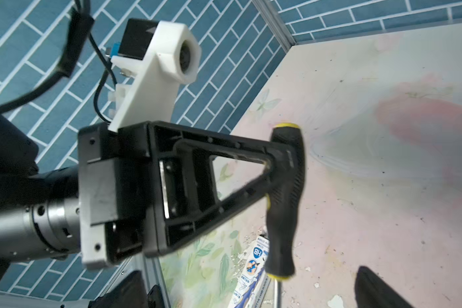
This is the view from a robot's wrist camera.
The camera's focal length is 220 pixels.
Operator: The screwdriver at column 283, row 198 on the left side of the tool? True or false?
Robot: False.
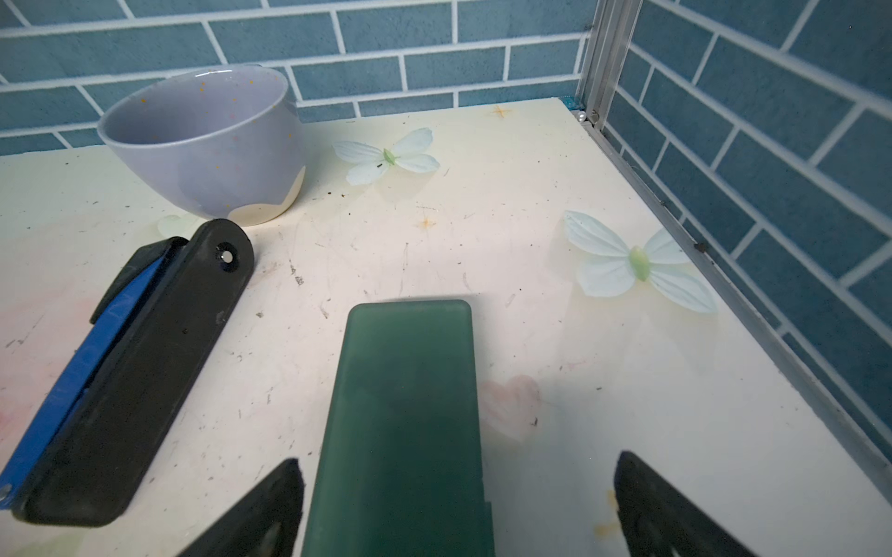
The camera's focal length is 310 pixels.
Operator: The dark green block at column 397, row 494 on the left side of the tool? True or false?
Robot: True.
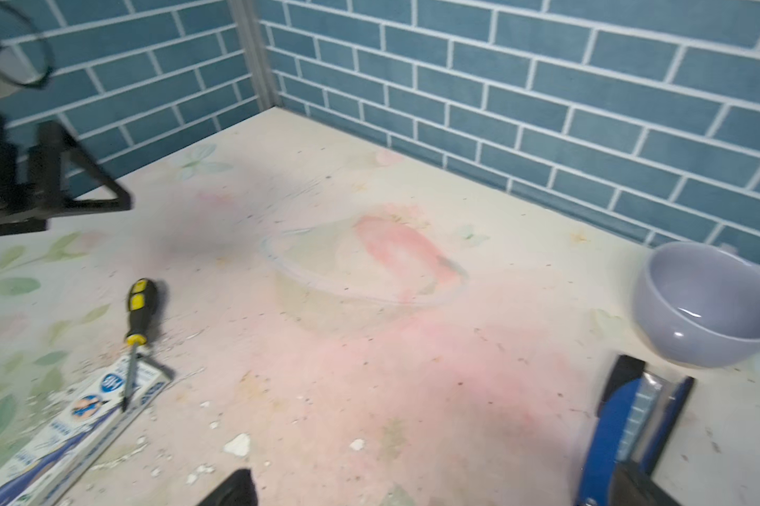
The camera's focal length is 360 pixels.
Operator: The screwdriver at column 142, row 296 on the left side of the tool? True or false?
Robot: True.
